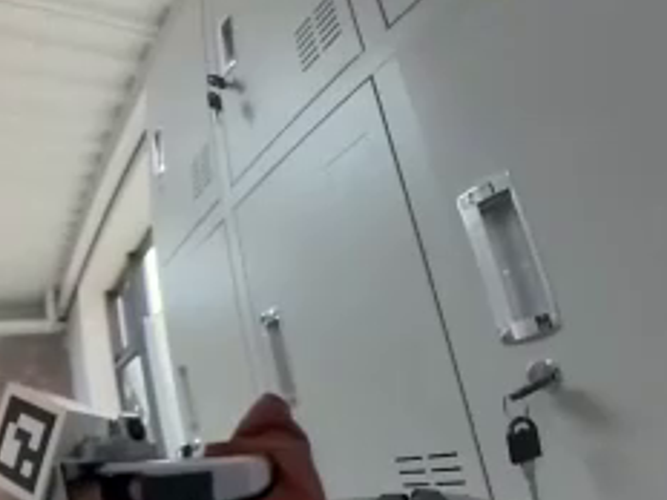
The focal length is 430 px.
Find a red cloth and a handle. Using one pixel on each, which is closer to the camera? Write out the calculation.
Red cloth: at (280, 446), depth ~ 25.1 cm
Handle: at (501, 262), depth ~ 27.8 cm
Compare the depths: 25.1 < 27.8
Closer: red cloth
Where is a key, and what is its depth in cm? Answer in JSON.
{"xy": [524, 420], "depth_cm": 23.9}
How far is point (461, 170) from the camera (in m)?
0.298
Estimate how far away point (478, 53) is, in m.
0.286
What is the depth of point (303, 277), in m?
0.421
